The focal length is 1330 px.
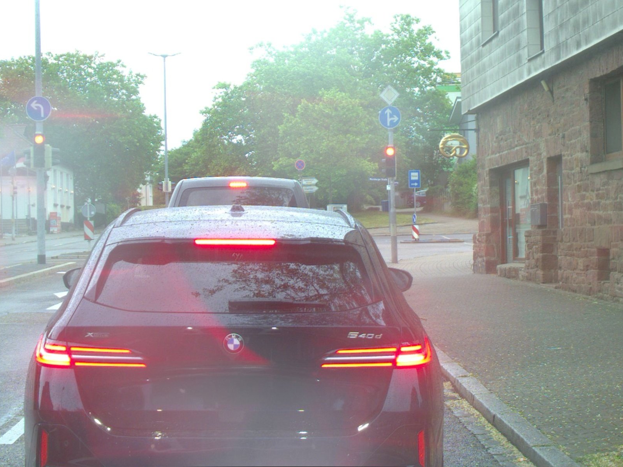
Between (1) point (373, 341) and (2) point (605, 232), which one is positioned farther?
(2) point (605, 232)

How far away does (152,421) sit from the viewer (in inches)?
208

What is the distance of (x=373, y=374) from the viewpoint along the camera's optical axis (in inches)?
211

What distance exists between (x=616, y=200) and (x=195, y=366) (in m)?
14.0

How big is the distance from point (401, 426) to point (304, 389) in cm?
42

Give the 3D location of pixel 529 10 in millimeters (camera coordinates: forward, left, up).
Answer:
(22162, -3611, 3671)

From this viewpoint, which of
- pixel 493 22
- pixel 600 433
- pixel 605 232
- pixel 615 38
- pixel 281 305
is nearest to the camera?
pixel 281 305

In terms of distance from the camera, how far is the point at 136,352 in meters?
5.33

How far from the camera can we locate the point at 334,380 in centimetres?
532

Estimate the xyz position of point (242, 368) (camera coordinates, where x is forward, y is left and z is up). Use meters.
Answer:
(5.29, 0.27, -0.53)

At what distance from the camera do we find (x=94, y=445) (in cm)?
525

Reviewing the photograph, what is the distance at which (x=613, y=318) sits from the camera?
1587 centimetres

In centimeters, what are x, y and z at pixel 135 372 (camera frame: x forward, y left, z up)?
(534, 70, -55)

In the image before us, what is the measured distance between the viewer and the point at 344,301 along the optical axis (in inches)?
209

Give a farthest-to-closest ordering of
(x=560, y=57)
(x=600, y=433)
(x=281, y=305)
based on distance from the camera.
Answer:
(x=560, y=57)
(x=600, y=433)
(x=281, y=305)

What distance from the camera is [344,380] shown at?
17.4ft

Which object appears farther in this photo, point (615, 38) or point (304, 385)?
point (615, 38)

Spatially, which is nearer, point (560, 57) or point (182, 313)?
point (182, 313)

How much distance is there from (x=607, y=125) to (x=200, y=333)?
1467 centimetres

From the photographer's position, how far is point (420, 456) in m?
5.34

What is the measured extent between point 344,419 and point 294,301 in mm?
505

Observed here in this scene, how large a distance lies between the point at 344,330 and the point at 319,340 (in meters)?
0.15

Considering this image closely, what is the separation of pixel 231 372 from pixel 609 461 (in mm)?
3053
